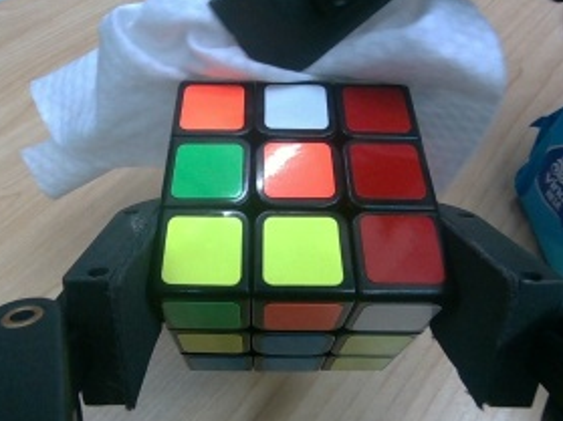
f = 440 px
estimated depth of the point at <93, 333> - 6 cm
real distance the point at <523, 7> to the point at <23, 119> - 34 cm
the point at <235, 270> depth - 7 cm
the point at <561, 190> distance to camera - 18 cm
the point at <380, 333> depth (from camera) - 9 cm
